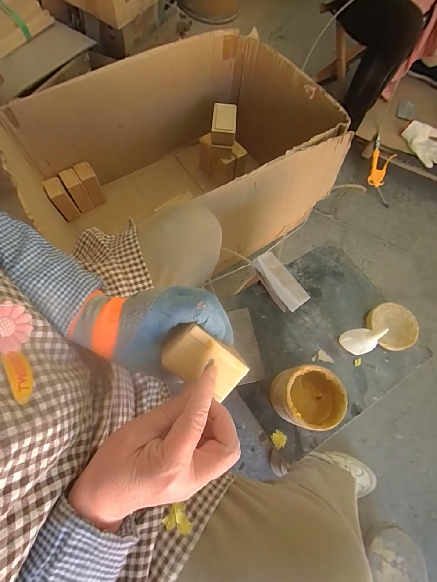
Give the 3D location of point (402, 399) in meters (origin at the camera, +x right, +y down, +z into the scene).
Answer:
(0.535, 0.315, 0.793)

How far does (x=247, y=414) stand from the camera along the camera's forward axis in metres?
0.766

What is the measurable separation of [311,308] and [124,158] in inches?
34.49

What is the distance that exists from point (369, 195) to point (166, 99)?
2.714 feet

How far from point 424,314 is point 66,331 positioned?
104.8 cm

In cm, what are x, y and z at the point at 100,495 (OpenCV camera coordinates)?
(-8.8, 15.2, 20.3)

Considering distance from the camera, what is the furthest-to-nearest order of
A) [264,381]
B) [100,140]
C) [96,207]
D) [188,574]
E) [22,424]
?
[96,207]
[100,140]
[264,381]
[188,574]
[22,424]

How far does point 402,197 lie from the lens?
1.074 m

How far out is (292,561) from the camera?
290 millimetres

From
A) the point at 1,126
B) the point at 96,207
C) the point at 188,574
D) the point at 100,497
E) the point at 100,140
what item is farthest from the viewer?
the point at 96,207

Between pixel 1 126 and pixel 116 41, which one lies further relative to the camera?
pixel 116 41

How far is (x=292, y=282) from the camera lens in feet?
1.657

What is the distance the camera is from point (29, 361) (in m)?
0.216

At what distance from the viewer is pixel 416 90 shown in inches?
42.25

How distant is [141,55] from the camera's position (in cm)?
75.6

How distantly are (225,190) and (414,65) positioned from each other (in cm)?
106.7

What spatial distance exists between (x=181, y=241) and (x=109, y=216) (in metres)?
0.654

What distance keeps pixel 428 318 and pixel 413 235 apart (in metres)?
0.321

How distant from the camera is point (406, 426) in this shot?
77.0 centimetres

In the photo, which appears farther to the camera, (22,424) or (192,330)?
(192,330)

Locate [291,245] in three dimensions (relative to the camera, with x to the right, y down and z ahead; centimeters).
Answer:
(26.8, -16.6, 99.2)

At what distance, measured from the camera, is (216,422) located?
234 mm

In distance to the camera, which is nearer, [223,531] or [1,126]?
[223,531]
